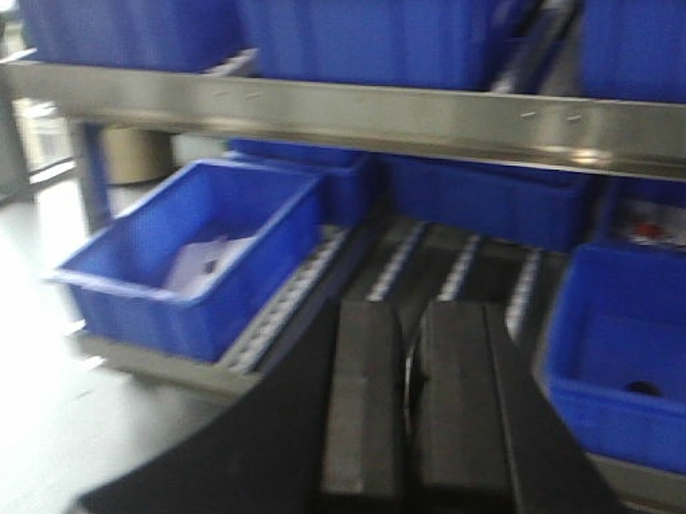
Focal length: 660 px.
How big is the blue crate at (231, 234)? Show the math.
Actual size ≈ 52.8 cm
Edges: (108, 336), (305, 174)
Apparent size = √((305 − 108)² + (336 − 174)²) = 255 px
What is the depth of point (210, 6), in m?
0.95
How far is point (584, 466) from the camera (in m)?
0.08
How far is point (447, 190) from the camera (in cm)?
165.9
